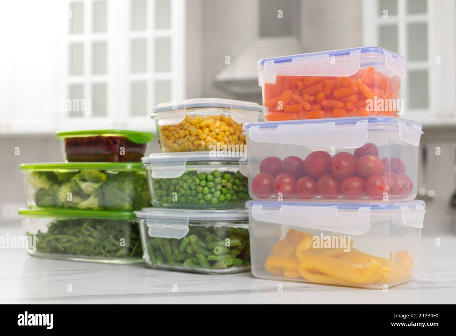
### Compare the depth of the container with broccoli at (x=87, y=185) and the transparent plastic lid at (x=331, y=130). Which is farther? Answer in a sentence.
My answer is the container with broccoli.

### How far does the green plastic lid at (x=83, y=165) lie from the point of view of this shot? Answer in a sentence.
It's roughly 113.2 centimetres from the lens.

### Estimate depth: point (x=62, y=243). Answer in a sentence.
That's 116.2 centimetres.

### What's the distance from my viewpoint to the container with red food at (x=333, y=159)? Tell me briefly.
92.7 centimetres from the camera.

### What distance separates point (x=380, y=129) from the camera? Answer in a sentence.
That's 91.0 centimetres.

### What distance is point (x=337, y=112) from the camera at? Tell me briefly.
Roughly 93.7 centimetres.

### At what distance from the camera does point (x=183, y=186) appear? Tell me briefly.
Around 103.5 centimetres.

